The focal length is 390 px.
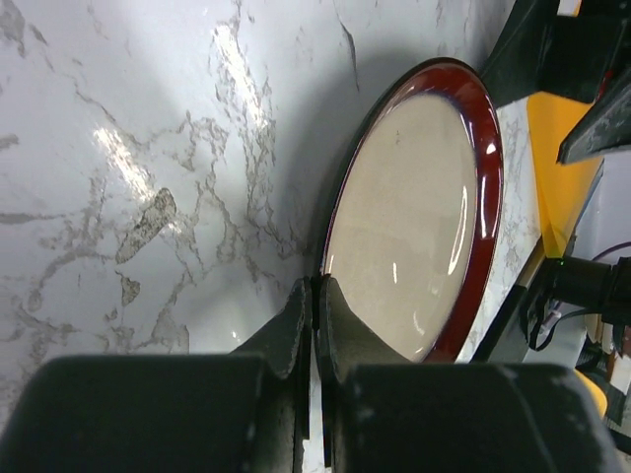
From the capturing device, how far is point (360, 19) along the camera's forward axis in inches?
6.78

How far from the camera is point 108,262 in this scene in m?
0.116

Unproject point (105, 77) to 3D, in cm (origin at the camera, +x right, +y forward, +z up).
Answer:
(-5.9, 10.5, 4.4)

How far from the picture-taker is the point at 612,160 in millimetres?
681

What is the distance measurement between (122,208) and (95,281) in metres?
0.023

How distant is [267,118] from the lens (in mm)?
147

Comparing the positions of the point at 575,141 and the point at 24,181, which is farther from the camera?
the point at 575,141

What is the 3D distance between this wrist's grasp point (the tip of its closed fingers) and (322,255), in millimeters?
12

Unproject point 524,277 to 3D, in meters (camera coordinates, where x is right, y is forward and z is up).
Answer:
(0.239, 0.453, -0.046)

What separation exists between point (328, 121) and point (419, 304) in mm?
138

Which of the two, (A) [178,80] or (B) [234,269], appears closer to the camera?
(A) [178,80]

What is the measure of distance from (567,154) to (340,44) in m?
0.127

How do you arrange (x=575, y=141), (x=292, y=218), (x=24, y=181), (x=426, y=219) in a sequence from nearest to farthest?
(x=24, y=181) → (x=292, y=218) → (x=575, y=141) → (x=426, y=219)

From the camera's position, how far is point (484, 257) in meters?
0.288

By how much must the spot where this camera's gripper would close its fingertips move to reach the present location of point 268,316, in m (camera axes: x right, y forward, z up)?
(-0.021, 0.019, -0.016)

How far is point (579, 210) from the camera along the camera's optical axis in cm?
50.8

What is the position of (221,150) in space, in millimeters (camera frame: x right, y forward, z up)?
(-35, 136, 31)

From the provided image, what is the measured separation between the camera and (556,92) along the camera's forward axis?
266 millimetres

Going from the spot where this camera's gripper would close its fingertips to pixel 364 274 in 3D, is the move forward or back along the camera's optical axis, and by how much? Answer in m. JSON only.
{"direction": "forward", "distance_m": 0.049}

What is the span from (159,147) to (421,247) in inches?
6.59

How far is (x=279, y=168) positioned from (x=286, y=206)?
0.054 ft

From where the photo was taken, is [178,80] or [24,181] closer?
[24,181]

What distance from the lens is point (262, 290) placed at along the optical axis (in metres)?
0.163

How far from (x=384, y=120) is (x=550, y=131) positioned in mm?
307

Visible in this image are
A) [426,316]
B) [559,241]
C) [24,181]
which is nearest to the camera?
[24,181]

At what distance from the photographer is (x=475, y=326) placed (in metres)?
0.368

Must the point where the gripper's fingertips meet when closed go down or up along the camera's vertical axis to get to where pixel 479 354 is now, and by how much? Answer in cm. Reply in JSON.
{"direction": "down", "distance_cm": 10.1}
